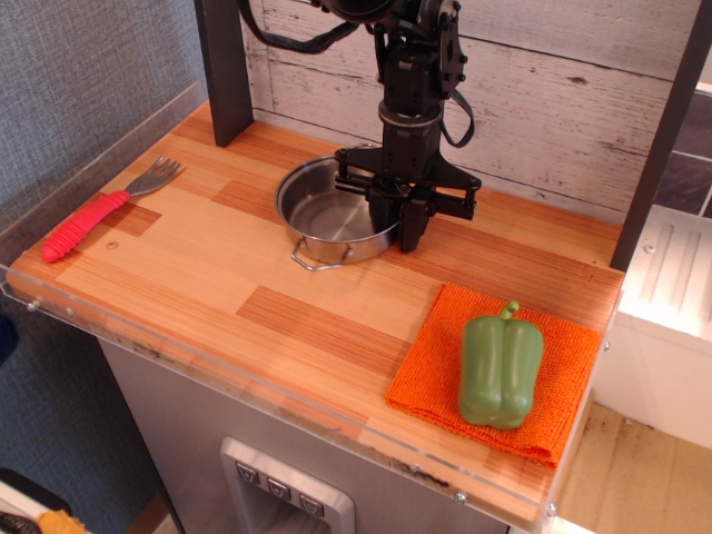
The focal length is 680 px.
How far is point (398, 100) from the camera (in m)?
0.415
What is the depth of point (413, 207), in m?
0.457
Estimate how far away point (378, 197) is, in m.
0.462
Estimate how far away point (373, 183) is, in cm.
46.7
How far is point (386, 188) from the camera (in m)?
0.469
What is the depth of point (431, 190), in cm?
45.6
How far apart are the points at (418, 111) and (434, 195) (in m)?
0.069
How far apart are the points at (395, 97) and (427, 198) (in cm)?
7.5
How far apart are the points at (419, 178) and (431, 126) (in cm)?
4.0
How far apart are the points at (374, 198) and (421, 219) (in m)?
0.035
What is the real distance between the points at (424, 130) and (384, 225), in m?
0.081
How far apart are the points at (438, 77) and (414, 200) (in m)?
0.091
